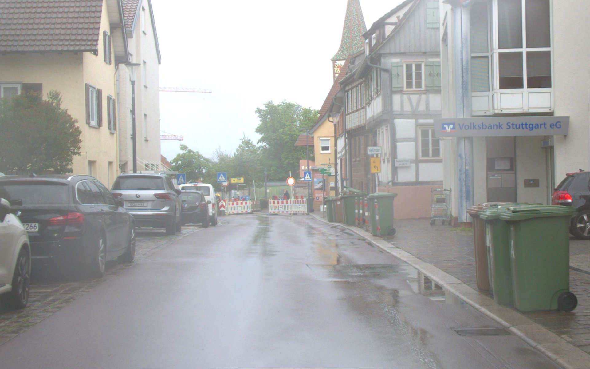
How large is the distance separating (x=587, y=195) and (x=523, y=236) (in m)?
12.4

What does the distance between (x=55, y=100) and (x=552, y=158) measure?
48.7 ft

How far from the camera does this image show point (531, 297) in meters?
10.6

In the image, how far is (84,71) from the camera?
129 feet

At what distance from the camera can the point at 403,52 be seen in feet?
139

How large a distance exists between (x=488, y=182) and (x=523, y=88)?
342 centimetres

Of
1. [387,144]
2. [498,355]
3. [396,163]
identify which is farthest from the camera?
[387,144]

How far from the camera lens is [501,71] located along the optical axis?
28132 millimetres

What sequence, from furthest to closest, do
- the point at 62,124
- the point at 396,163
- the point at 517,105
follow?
the point at 396,163, the point at 62,124, the point at 517,105

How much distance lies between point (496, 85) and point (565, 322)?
18.6m

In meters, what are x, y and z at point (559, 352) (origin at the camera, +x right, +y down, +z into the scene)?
(2.17, 1.39, 8.59)

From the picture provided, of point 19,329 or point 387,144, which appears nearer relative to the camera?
point 19,329

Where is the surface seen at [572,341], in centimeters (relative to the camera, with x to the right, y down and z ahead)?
(281, 160, 1060)

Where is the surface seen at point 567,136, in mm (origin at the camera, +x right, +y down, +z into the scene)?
(7047, -1119, 27047)

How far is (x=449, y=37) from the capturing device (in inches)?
1458

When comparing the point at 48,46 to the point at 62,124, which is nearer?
the point at 62,124

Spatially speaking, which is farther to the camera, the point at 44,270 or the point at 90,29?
the point at 90,29

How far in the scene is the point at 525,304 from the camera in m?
10.9

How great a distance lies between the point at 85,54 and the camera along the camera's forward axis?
39279 mm

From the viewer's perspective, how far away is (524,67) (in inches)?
1084

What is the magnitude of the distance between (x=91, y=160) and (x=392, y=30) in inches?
682

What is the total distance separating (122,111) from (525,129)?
2360 cm

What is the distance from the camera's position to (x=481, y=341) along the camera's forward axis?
9383 millimetres
